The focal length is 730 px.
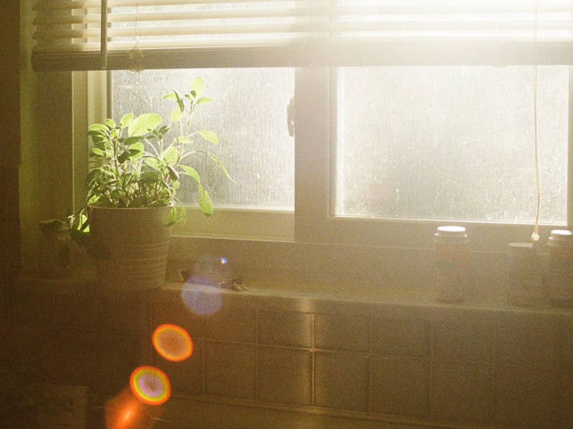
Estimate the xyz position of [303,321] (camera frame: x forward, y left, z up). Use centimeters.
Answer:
(146, -3, -21)

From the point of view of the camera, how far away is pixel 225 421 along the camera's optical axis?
146 centimetres

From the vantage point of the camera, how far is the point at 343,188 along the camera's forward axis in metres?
1.57

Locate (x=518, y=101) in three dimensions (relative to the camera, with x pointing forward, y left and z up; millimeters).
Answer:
(1474, -462, 226)

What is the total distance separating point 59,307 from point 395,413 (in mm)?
756

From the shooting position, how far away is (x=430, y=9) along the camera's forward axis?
139 cm

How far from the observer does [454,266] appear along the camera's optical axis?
1.38 meters

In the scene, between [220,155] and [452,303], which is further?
[220,155]

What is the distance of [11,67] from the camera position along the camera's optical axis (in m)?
1.58

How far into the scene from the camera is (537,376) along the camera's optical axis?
1357 millimetres

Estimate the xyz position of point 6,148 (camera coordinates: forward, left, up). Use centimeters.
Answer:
(159, 63, 15)

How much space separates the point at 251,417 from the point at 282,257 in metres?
0.34

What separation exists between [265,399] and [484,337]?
45cm

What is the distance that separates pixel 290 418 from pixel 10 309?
0.68 meters

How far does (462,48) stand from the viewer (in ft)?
4.51

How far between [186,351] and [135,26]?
2.32 feet

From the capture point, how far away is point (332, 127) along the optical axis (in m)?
1.54

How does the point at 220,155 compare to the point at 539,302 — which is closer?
the point at 539,302

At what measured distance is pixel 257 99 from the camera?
1.61m

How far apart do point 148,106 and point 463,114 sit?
710 mm
